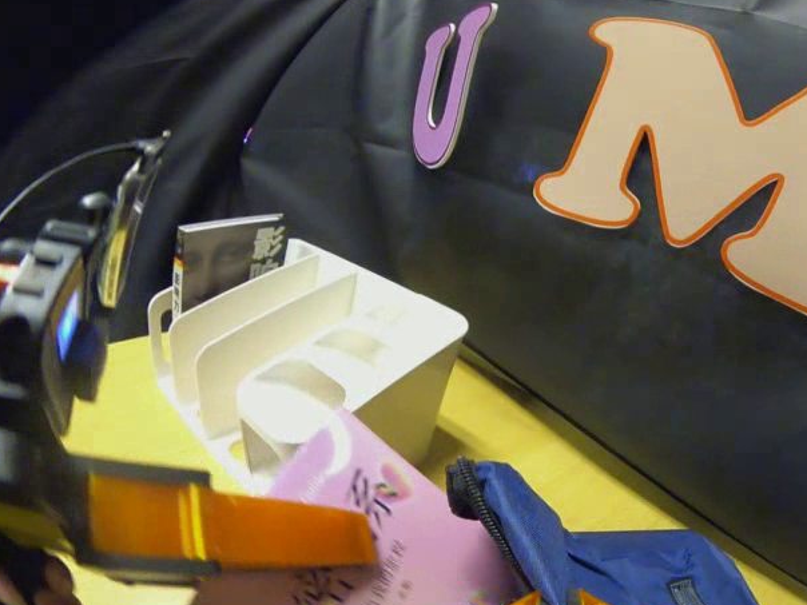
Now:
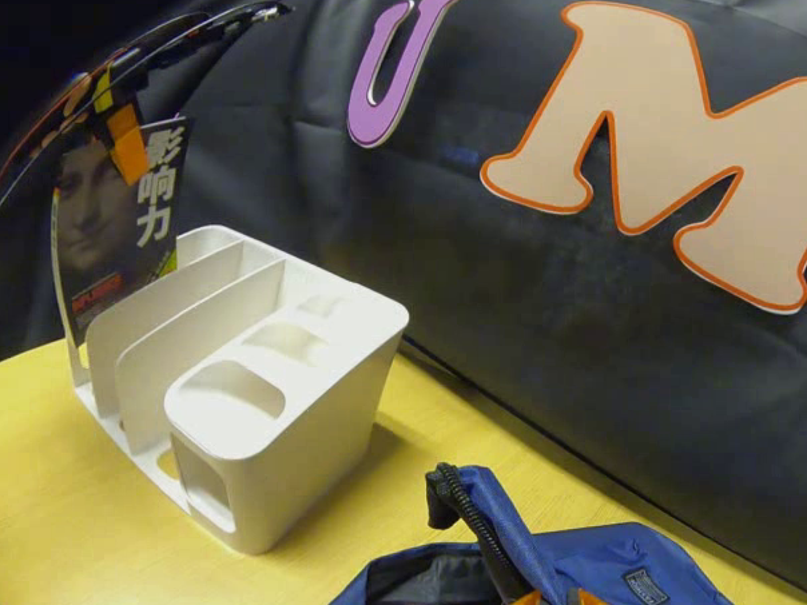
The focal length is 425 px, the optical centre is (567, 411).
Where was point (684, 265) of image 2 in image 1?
[734, 275]
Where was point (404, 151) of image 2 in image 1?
[466, 172]
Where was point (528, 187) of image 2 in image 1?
[579, 203]
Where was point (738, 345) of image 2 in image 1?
[792, 356]
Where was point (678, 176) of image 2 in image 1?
[720, 186]
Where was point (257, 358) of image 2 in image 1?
[325, 358]
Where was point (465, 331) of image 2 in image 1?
[529, 344]
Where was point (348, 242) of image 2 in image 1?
[422, 258]
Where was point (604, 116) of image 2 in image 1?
[643, 130]
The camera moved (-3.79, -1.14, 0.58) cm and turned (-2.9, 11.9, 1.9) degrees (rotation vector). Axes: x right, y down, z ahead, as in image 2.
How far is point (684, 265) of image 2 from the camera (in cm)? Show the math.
Match in image 1: (734, 275)
Lens distortion: too large to triangulate
Depth ≈ 39.7 cm
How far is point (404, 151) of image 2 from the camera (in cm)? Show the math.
Match in image 1: (466, 172)
Lens distortion: too large to triangulate
Depth ≈ 41.9 cm
